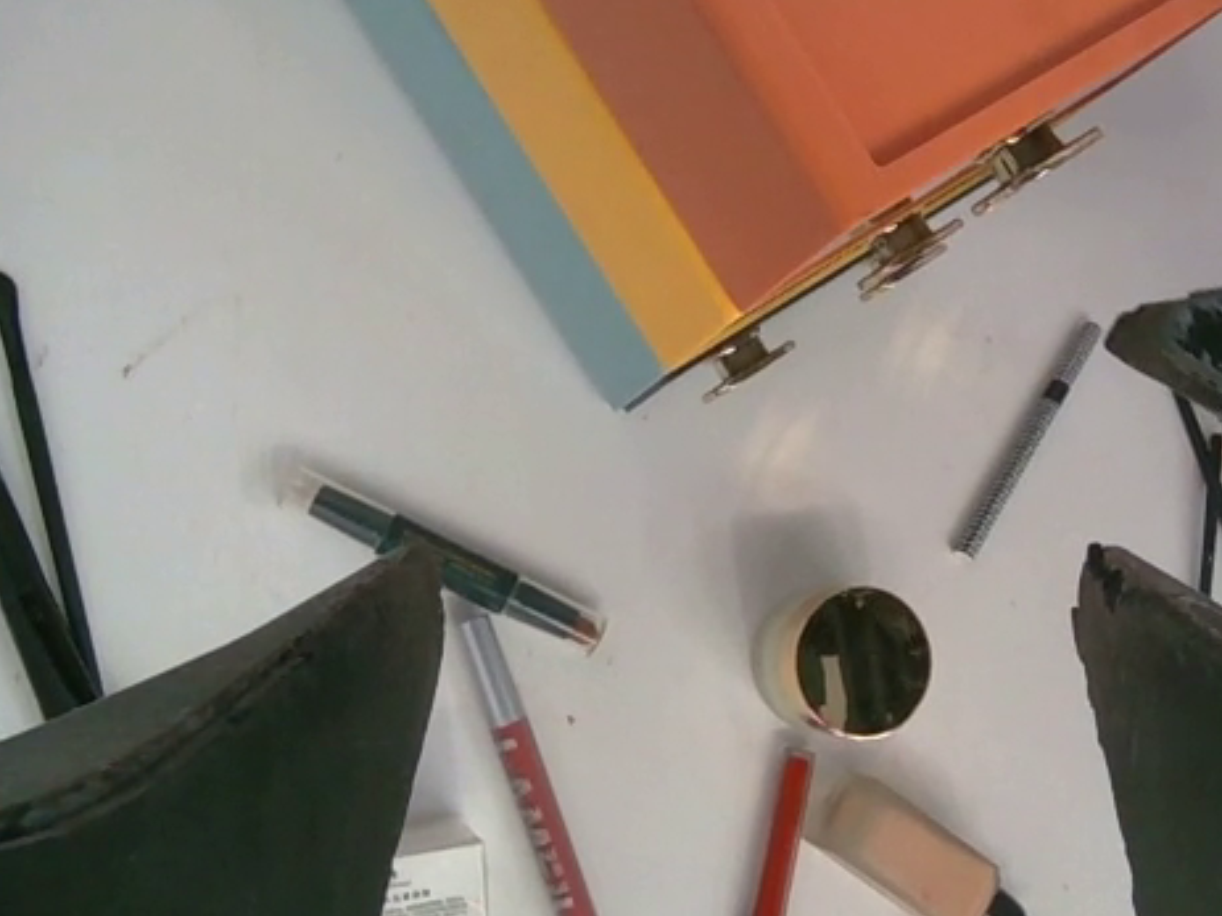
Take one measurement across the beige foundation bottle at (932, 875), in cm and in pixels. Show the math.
Actual span ≈ 3.1 cm
Edge pixels: (909, 909), (958, 840)
Span in the image = √((958 − 909)² + (909 − 840)²) = 85 px
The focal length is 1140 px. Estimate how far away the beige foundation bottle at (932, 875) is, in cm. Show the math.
Distance from the camera = focal length × actual span / span in the image = 1140 × 3.1 / 85 = 41.6 cm
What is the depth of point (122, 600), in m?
0.37
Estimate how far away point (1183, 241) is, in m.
0.56
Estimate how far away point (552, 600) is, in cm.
41.2
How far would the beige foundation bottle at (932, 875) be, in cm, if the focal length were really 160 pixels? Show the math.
Distance from the camera = focal length × actual span / span in the image = 160 × 3.1 / 85 = 5.8 cm
